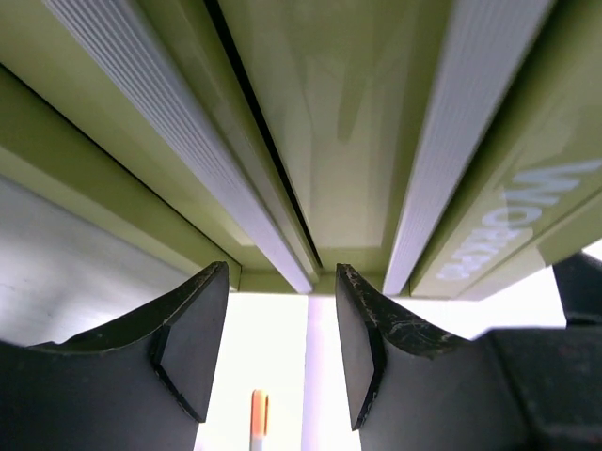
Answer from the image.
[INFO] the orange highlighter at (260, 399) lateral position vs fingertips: Left: 3.1 cm.
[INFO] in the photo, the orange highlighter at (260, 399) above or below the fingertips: Below.
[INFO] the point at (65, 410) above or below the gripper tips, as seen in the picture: Below.
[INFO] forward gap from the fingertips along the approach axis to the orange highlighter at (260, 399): 2.5 cm.
